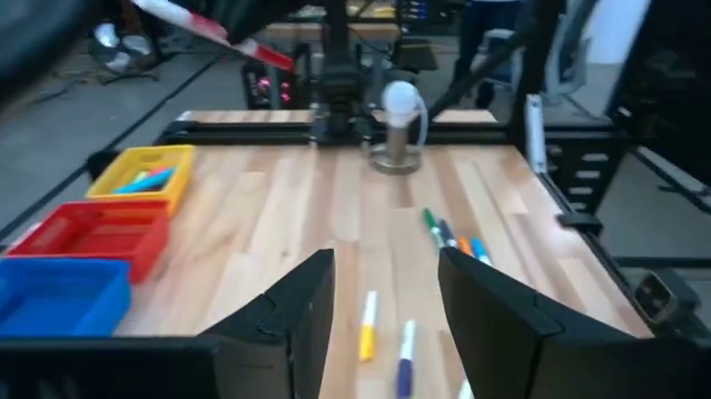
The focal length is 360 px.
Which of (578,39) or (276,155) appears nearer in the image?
(276,155)

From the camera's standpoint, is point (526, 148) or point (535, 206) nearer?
point (535, 206)

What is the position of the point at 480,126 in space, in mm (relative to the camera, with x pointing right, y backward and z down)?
(268, -776, -158)

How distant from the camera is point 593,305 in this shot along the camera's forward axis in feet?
1.355

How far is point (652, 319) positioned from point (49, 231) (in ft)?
2.401

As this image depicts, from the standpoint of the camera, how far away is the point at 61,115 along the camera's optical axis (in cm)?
305.6

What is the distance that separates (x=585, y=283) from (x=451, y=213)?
19.9 centimetres

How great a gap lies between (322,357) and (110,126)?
343.8cm

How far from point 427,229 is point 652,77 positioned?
55.1cm

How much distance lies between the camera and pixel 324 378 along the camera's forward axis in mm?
348

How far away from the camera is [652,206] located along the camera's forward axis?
1.964m

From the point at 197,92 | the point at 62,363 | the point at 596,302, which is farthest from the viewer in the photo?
the point at 197,92

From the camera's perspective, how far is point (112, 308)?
38.2 centimetres

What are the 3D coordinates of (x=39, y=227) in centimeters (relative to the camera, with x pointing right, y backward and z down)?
(-40.4, -45.7, 3.5)

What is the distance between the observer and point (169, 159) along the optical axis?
0.635 m

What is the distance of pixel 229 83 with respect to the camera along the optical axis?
3627 millimetres

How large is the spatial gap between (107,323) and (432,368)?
33.9 centimetres

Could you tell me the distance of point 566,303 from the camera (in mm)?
415

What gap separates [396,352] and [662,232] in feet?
6.756

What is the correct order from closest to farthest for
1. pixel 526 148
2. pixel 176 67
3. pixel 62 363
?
pixel 62 363 < pixel 526 148 < pixel 176 67

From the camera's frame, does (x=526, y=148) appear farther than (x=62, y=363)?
Yes

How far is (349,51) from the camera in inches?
25.55

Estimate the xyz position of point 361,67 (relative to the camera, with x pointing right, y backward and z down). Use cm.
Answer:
(1.0, -66.7, -24.4)
